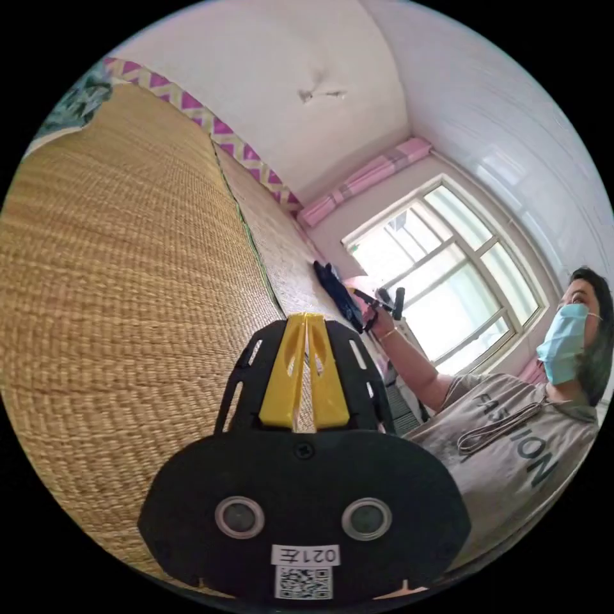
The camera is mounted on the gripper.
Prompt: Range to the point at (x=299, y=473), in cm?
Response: 3.9 centimetres

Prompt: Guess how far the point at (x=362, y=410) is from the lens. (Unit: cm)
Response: 6.2 centimetres

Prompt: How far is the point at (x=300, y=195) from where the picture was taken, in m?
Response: 1.873 metres

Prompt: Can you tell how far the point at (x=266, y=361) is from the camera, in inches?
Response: 3.3 inches

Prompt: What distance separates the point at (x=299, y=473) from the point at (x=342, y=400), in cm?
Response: 3.4 centimetres

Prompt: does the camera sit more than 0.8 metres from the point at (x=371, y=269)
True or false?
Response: True

